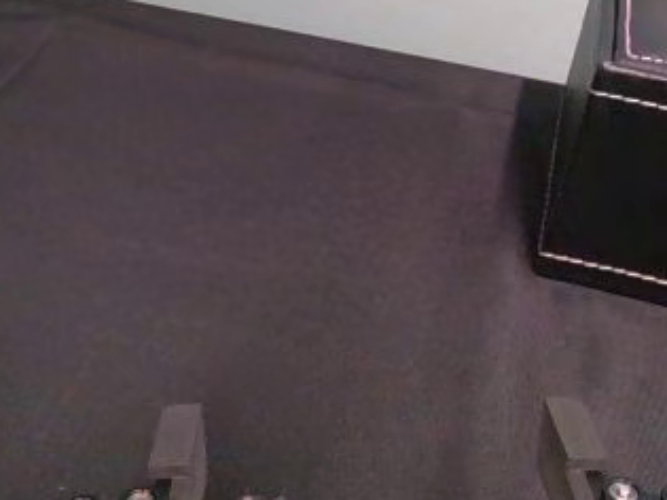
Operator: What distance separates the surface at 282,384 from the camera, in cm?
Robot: That's 28.3 cm.
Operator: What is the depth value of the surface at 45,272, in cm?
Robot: About 31.1 cm from the camera.
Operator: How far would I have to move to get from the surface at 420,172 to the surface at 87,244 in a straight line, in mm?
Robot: Around 146 mm, point to point.
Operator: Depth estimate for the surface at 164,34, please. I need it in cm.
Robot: Its depth is about 44.3 cm.
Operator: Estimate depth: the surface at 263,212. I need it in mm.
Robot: 345 mm, roughly.
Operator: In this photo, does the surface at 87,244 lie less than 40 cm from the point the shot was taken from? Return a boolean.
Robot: True
